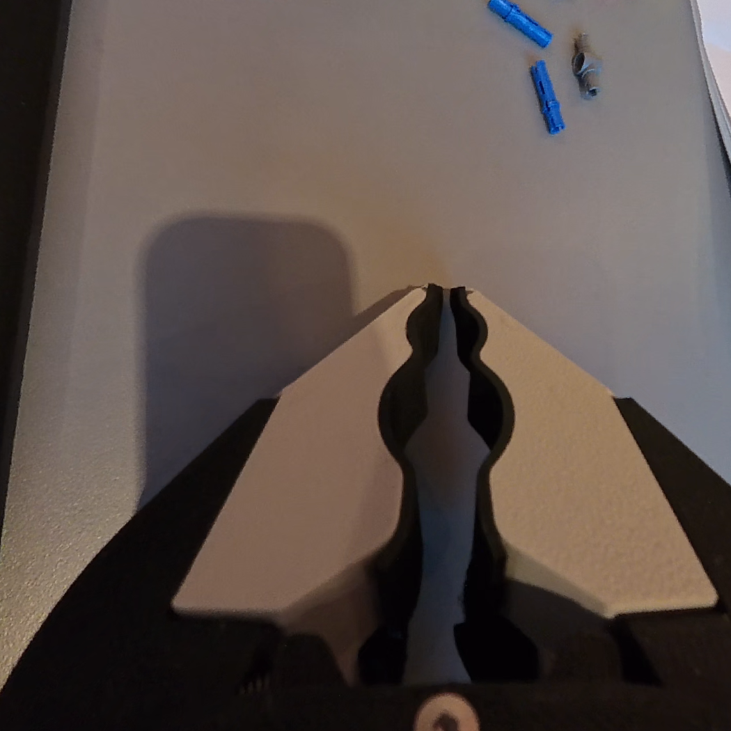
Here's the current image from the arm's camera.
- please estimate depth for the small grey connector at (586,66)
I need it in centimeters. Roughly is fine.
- 18 cm
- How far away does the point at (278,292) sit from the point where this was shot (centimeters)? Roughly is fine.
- 14 cm
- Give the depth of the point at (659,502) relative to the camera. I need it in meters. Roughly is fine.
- 0.07 m
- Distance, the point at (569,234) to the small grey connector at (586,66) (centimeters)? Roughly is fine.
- 6 cm
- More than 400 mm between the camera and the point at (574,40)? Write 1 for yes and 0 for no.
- 0
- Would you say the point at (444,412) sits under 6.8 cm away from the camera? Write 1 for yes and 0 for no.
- 0
